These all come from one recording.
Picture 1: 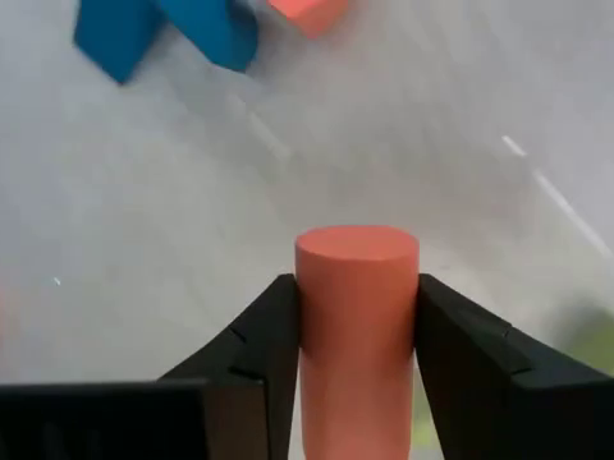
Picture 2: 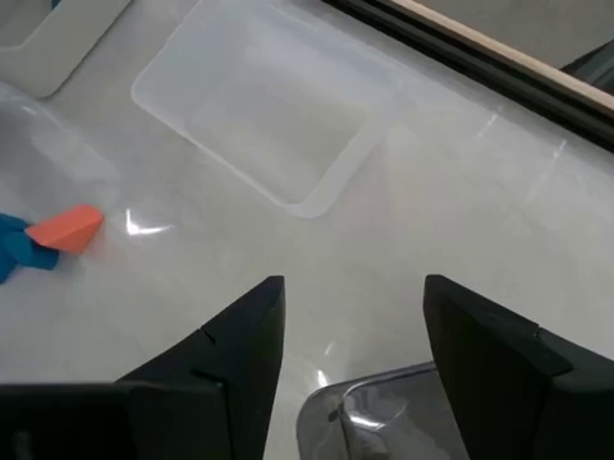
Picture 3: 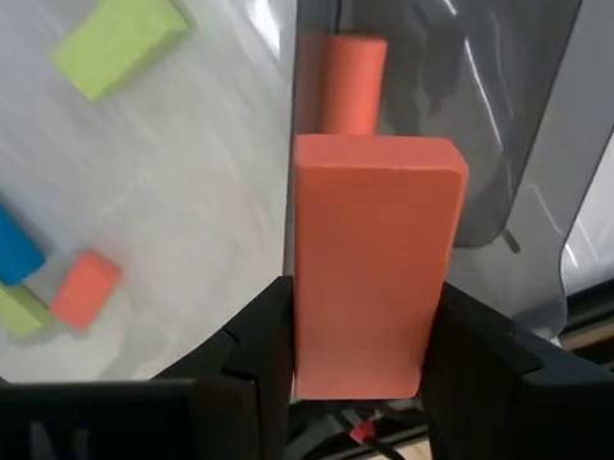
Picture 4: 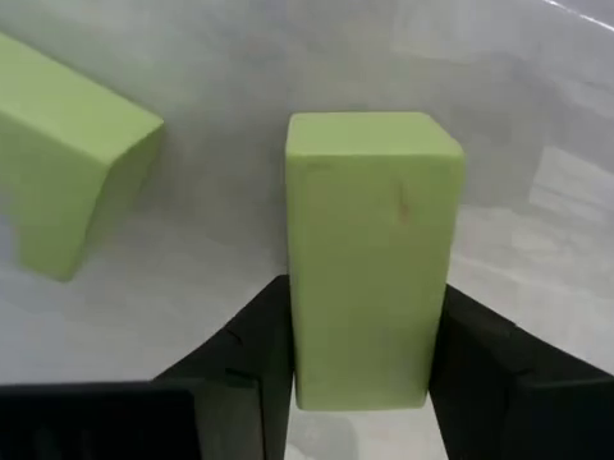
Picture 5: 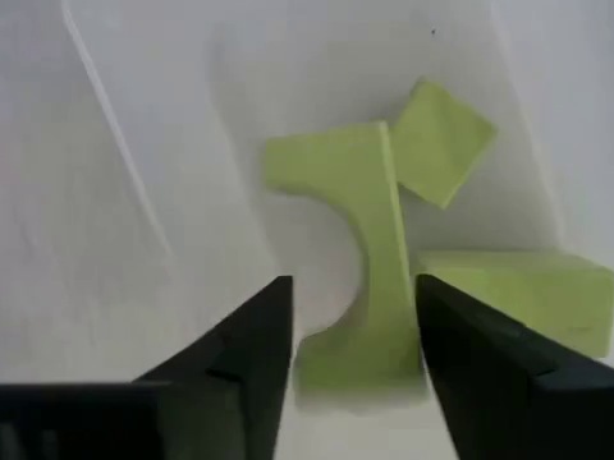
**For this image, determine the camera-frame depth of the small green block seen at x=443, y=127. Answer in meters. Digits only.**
0.129

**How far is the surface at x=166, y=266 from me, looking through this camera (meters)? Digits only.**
0.181

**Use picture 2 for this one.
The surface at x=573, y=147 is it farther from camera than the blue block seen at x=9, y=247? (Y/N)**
N

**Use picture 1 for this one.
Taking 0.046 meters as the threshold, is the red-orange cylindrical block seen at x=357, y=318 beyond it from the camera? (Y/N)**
Y

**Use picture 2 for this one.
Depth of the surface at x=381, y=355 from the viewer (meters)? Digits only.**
0.311

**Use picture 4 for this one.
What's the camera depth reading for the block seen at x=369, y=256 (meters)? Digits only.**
0.077

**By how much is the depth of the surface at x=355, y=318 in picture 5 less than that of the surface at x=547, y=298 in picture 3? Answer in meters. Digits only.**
0.188

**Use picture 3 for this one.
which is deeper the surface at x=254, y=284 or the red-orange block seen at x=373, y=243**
surface at x=254, y=284

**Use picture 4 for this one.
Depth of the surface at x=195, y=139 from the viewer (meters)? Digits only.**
0.102

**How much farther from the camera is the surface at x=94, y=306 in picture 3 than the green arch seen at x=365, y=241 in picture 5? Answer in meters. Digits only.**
0.227

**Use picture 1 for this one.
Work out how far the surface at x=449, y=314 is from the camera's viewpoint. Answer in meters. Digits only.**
0.080

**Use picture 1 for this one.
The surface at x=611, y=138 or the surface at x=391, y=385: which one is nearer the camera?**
surface at x=391, y=385

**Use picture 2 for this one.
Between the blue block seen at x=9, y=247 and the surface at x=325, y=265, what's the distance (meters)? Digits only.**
0.282

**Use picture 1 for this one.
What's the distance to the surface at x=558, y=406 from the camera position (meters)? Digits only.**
0.049

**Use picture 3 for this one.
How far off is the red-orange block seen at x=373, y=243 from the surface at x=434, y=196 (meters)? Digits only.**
0.014

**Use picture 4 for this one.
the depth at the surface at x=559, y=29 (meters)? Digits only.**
0.087

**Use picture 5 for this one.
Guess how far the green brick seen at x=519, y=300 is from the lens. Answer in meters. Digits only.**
0.133

